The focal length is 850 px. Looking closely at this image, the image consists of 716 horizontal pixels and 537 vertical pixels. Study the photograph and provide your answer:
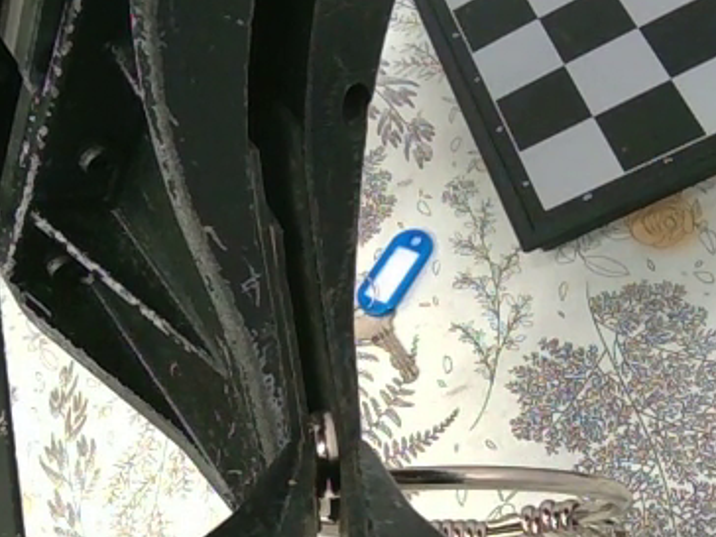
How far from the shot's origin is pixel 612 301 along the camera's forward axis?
36.2 centimetres

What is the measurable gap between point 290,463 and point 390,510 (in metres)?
0.03

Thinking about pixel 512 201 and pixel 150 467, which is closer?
pixel 512 201

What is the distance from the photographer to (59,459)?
0.44 metres

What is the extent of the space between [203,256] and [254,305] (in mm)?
12

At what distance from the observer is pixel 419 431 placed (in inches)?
14.44

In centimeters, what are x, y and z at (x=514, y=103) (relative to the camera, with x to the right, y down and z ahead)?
(7.3, -7.6, 41.0)

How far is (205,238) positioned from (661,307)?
26.1cm

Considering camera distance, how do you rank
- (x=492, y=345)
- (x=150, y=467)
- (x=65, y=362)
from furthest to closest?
(x=65, y=362) → (x=150, y=467) → (x=492, y=345)

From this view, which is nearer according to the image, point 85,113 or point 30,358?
point 85,113

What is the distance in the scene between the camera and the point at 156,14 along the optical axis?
122 millimetres

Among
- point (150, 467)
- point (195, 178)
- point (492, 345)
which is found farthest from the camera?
point (150, 467)

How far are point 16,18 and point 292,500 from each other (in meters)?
0.09

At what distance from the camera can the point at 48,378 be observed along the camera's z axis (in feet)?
1.56

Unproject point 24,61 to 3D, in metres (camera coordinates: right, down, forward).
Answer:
(-0.054, -0.033, 0.139)

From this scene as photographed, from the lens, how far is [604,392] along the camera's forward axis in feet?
1.12

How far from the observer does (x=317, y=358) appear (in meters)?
0.16

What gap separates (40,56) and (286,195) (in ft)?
0.15

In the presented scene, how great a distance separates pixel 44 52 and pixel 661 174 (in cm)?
28.3

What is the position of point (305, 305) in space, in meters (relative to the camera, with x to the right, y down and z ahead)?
(-0.010, 0.007, 0.154)

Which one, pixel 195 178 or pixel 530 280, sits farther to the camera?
pixel 530 280

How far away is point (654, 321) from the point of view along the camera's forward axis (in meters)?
0.35

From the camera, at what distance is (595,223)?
0.36 m
